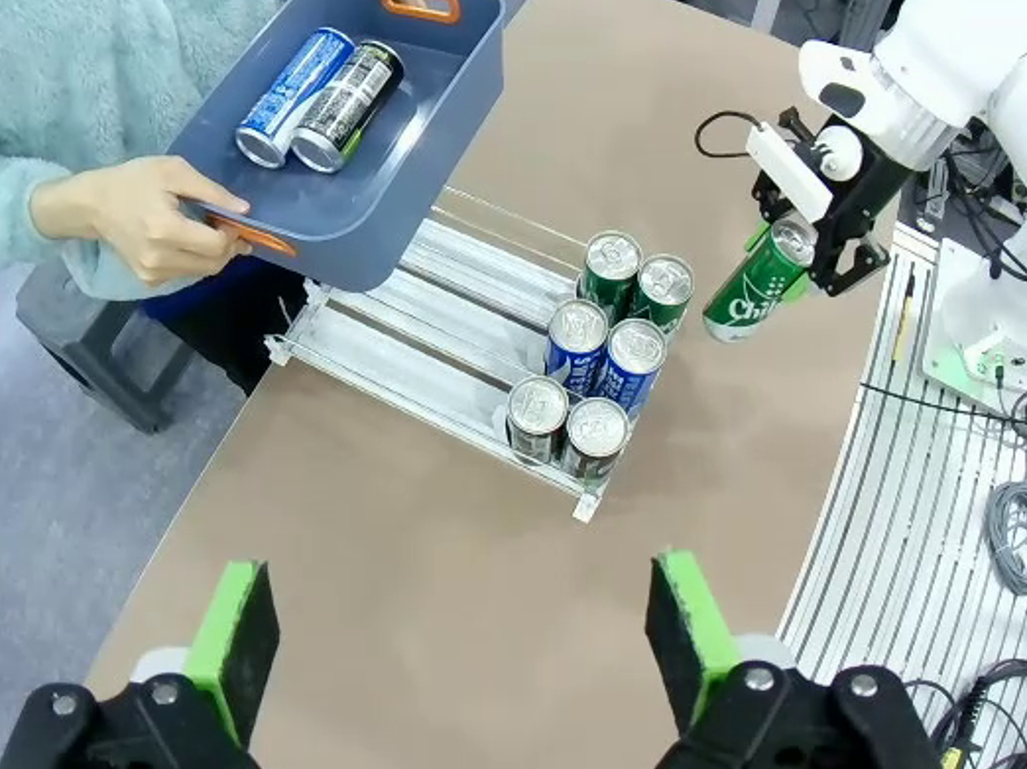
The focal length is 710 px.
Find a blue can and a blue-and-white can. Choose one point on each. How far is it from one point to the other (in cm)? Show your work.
Blue can: pixel (266, 132), depth ≈ 54.0 cm
Blue-and-white can: pixel (638, 343), depth ≈ 58.6 cm
Gap in the image plane ≈ 35.0 cm
Depth gap = 58.6 - 54.0 = 4.6 cm
Total distance = √(gap in the image plane² + depth gap²) = √(35.0² + 4.6²) = 35.3 cm
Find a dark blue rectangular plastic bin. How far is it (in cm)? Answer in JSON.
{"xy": [313, 207], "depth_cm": 56.5}
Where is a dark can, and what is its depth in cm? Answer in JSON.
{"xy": [327, 136], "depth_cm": 53.9}
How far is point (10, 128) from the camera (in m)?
0.506
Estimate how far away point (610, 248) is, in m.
0.626
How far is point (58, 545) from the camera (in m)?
1.574
